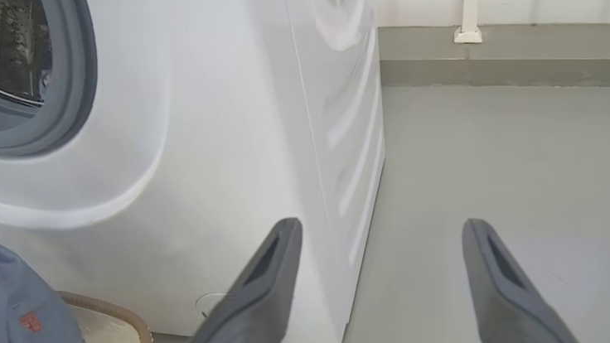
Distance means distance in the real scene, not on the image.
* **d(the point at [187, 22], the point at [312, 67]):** 11.1 cm
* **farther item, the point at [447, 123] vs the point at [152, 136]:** The point at [447, 123]
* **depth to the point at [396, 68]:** 97.5 cm
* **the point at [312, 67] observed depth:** 33.6 cm
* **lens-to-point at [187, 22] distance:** 25.7 cm
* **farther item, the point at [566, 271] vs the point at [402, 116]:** The point at [402, 116]
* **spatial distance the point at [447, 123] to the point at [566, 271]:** 40.9 cm
